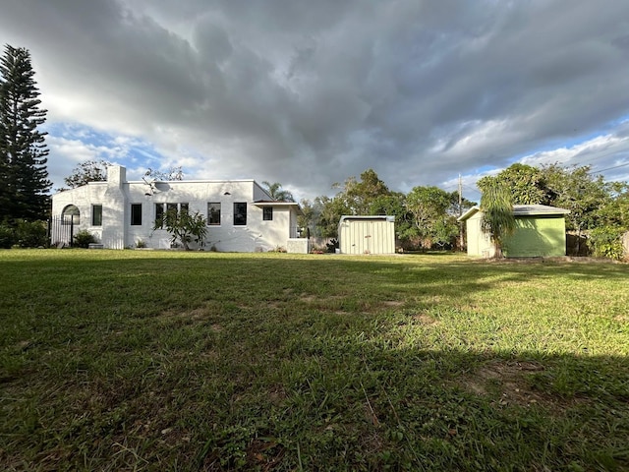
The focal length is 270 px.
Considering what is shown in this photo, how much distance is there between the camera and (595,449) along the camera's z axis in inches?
47.2

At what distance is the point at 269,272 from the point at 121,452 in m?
4.75

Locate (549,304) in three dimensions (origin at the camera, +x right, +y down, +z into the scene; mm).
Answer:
(3205, 930, 3613)

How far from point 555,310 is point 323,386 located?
3394 millimetres

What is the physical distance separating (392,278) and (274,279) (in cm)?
247

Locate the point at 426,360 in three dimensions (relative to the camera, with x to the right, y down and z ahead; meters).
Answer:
(0.85, 0.94, 2.02)

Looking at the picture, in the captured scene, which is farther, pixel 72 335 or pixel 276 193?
pixel 276 193

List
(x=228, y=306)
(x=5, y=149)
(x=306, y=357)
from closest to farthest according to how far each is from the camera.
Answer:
(x=306, y=357), (x=228, y=306), (x=5, y=149)

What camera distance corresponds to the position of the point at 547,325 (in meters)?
2.75

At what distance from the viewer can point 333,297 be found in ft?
12.6

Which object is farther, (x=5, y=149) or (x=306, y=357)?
(x=5, y=149)

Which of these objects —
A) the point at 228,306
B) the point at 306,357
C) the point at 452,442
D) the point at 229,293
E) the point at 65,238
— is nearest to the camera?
the point at 452,442

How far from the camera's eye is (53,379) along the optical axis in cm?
172

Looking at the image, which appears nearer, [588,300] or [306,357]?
[306,357]

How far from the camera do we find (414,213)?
2162 cm

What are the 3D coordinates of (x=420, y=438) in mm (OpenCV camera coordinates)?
(505, 966, 1270)

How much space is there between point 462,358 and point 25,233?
20.6 meters

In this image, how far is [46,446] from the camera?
1222mm

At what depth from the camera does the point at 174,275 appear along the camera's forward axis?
508 cm

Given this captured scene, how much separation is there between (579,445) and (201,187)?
18144 mm

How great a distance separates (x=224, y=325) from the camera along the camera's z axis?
265 cm

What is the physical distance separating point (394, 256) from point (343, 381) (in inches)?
515

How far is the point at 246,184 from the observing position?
1672 centimetres
